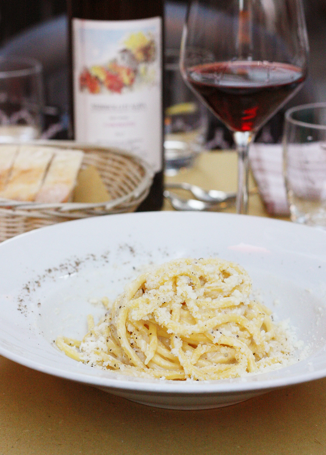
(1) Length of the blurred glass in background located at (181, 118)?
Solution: About 119mm
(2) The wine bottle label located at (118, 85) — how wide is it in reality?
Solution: About 66mm
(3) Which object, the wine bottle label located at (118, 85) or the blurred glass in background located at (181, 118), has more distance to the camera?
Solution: The blurred glass in background
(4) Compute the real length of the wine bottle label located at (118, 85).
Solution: About 117mm
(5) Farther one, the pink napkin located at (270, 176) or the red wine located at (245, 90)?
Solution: The pink napkin
